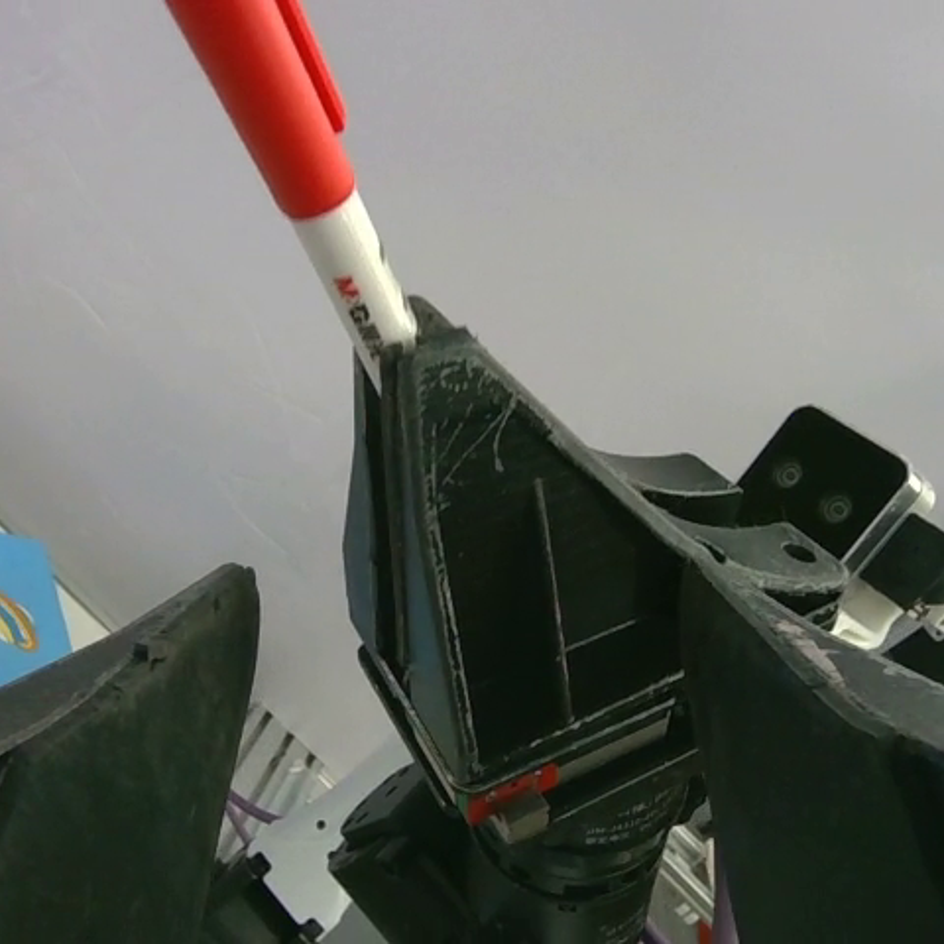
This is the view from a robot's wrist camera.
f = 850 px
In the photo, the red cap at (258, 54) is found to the left of the gripper.
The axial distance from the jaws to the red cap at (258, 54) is 0.017 m.
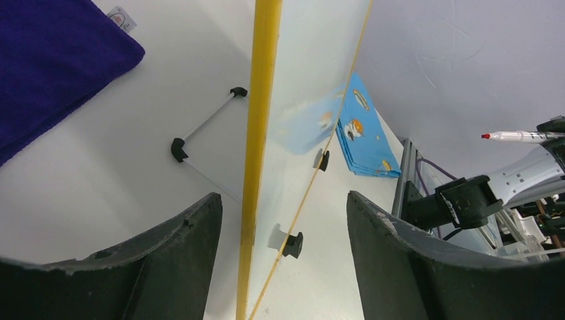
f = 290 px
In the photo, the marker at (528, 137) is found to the right of the gripper.
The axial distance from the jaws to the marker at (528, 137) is 0.080 m.
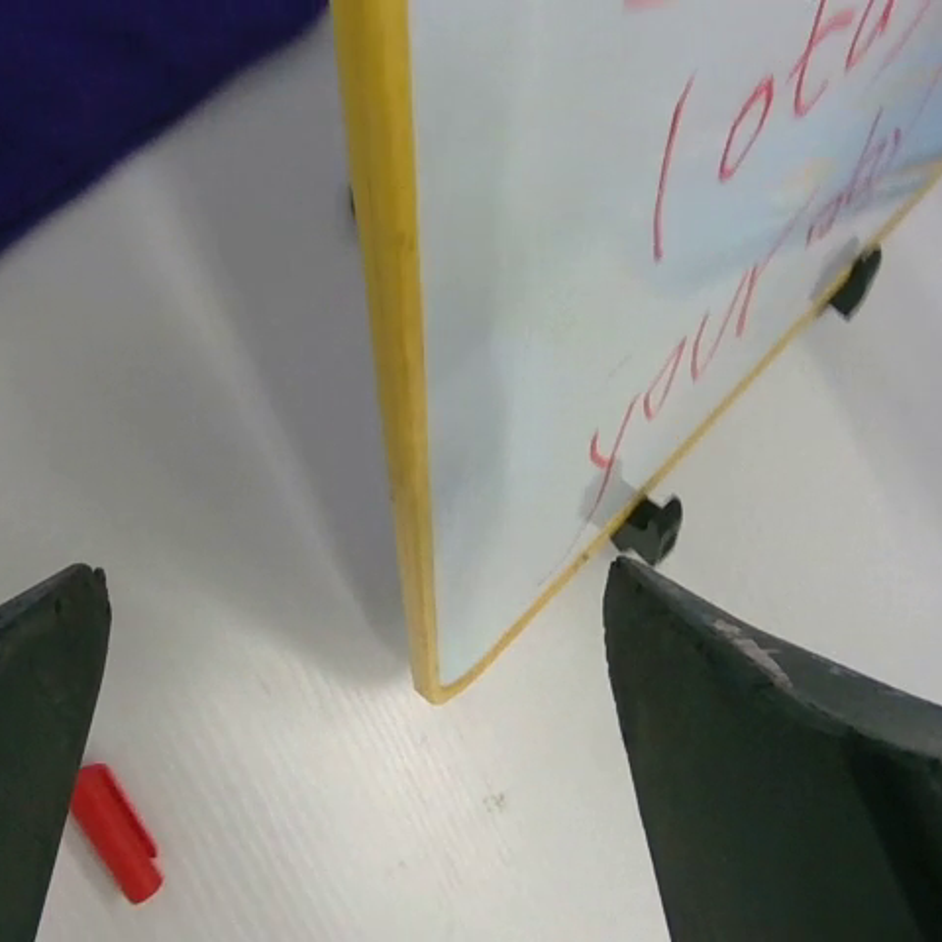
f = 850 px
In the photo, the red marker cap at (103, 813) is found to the left of the gripper.
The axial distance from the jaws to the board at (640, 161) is 0.044 m.
